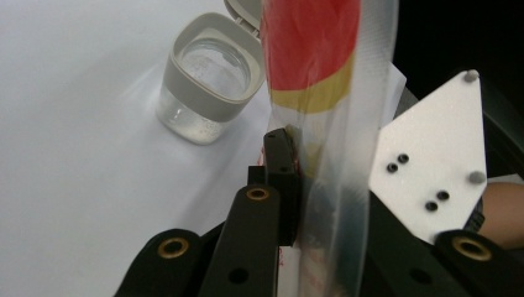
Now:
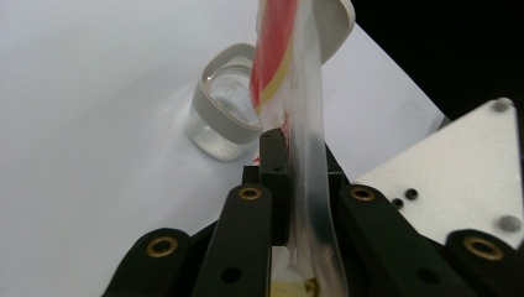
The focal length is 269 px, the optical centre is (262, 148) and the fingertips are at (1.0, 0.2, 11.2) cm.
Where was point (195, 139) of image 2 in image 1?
[170, 124]
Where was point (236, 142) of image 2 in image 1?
[217, 121]
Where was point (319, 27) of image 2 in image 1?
out of view
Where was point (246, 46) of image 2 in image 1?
[216, 16]
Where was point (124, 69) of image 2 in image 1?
[76, 55]
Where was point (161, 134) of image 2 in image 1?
[131, 122]
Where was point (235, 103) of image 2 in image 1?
[207, 82]
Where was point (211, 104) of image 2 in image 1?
[188, 81]
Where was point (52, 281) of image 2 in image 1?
out of view
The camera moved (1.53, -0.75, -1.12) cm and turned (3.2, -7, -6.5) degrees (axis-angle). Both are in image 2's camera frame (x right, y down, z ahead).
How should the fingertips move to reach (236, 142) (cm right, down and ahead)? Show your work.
Match in image 1: (217, 121)
Lens distortion: small
With the camera's turn undone = (217, 121) rotated by (-3.2, 7, 6.5) degrees = (253, 133)
Parallax in x = 253 − 236 = 17 px
Pixels from centre = 253 − 262 = -9 px
Depth = (focal length × move right − pixels from centre × move ahead) ÷ parallax = (269 × 1.53 − (-9) × (-1.12)) ÷ 17 = (411.57 − 10.08) ÷ 17 = 401.49 ÷ 17 = 23.6 cm
Right of the camera = (x − centre x) × depth ÷ focal length = (236 − 262) × 23.6 ÷ 269 = -2.3 cm
Down from the camera = (y − centre y) × depth ÷ focal length = (142 − 148) × 23.6 ÷ 269 = -0.5 cm
Offset = (right, down, depth) − fingertips = (-2.3, -0.5, 23.6) − (1.0, 0.2, 11.2) = (-3.3, -0.7, 12.4) cm
If I closed now, would that point be between the fingertips? no
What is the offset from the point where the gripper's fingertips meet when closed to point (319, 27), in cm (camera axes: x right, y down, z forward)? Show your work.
Match in image 1: out of view, so can't triangulate
Depth ≈ 20.7 cm
Right of the camera = (x − centre x) × depth ÷ focal length = (319 − 262) × 20.7 ÷ 269 = 4.4 cm
Down from the camera = (y − centre y) × depth ÷ focal length = (27 − 148) × 20.7 ÷ 269 = -9.3 cm
Offset = (right, down, depth) − fingertips = (4.4, -9.3, 20.7) − (1.0, 0.2, 11.2) = (3.4, -9.5, 9.5) cm
If I closed now, would that point be between the fingertips? no
